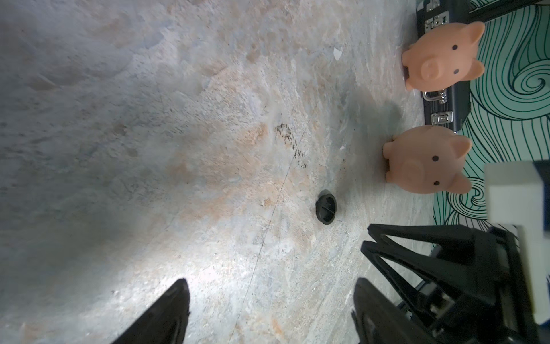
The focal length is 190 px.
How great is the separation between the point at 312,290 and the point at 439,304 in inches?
4.70

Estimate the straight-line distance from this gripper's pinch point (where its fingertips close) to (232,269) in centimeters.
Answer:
7.9

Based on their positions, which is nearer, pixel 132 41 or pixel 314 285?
pixel 132 41

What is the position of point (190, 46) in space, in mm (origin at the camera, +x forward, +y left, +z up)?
(135, 57, 85)

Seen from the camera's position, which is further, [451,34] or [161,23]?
[451,34]

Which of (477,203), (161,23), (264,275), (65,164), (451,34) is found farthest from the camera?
(477,203)

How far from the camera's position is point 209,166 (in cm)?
14.7

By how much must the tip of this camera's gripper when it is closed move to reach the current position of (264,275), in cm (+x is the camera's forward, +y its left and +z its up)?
(9.0, 0.6, -4.0)

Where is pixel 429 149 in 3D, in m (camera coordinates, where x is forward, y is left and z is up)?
(0.288, -0.237, 0.037)

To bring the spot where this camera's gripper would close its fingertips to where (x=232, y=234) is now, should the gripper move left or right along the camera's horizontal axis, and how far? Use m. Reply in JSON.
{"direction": "left", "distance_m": 0.032}

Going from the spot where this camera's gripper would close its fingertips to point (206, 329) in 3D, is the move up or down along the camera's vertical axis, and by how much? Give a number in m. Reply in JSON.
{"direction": "down", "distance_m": 0.063}

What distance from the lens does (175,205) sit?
13.3cm

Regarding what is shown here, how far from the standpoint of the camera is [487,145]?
566 millimetres

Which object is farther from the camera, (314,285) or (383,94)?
(383,94)

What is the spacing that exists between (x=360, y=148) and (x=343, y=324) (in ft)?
0.796

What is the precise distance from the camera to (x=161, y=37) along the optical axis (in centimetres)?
12.4

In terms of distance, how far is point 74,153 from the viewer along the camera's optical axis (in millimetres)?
101

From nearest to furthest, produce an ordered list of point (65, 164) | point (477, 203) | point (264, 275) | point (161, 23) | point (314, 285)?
point (65, 164) < point (161, 23) < point (264, 275) < point (314, 285) < point (477, 203)

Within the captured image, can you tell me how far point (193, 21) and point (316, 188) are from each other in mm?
186

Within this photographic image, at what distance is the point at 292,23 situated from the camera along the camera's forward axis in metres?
0.197

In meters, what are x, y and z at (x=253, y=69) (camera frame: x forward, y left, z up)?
(0.169, 0.015, 0.087)

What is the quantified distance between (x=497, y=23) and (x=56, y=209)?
3.239ft

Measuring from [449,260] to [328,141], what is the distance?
0.161 meters

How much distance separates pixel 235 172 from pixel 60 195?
10.1 centimetres

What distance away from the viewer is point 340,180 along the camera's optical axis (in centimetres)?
26.3

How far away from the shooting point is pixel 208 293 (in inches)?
5.95

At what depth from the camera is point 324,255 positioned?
0.245 metres
